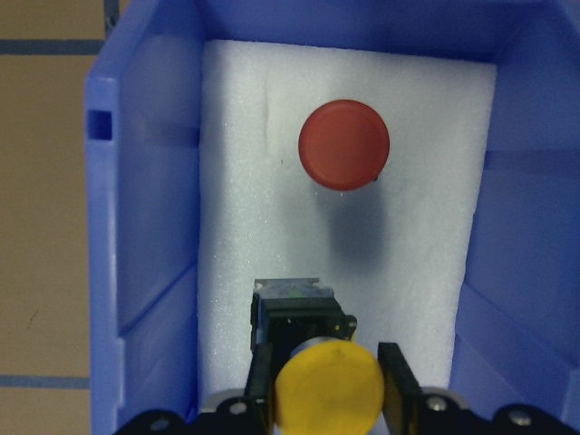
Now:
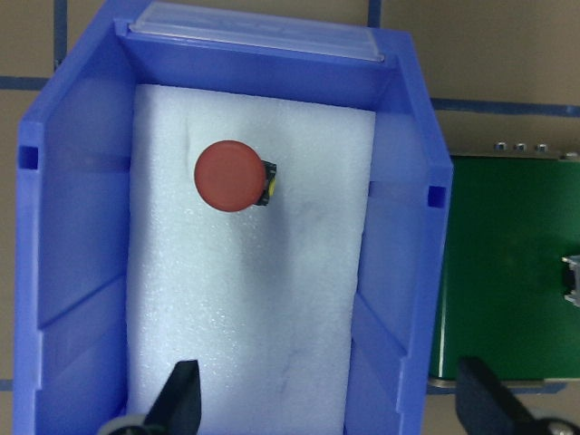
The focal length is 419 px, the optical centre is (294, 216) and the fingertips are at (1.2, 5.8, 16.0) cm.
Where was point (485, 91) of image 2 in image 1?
out of view
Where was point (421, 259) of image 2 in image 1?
out of view
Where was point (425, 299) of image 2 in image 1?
out of view
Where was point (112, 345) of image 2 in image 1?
[185, 344]
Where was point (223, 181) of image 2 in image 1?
[337, 152]
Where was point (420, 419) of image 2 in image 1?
out of view
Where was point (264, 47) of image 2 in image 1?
out of view
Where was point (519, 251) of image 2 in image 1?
out of view
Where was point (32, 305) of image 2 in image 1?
[110, 308]
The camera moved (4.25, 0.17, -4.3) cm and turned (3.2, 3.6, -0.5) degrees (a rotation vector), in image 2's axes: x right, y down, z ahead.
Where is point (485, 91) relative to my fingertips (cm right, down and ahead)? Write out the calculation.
Match in image 1: out of view, so can't triangulate
Depth ~ 32.6 cm
Right of the camera = (x - centre x) * depth / focal length = (485 - 294) * 32.6 / 419 = 14.9 cm
Down from the camera = (y - centre y) * depth / focal length = (91 - 216) * 32.6 / 419 = -9.7 cm
From the fingertips = (right, down, depth) - fingertips = (14.9, -9.7, 32.6) - (1.2, 5.8, 16.0) = (13.7, -15.5, 16.6) cm
Between the fingers? no
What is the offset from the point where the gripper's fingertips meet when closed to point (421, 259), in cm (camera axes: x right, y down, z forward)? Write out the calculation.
Match in image 1: out of view, so can't triangulate
Depth ~ 20.8 cm
Right of the camera = (x - centre x) * depth / focal length = (421 - 294) * 20.8 / 419 = 6.3 cm
Down from the camera = (y - centre y) * depth / focal length = (259 - 216) * 20.8 / 419 = 2.1 cm
From the fingertips = (right, down, depth) - fingertips = (6.3, 2.1, 20.8) - (1.2, 5.8, 16.0) = (5.1, -3.7, 4.8) cm
Between the fingers? no
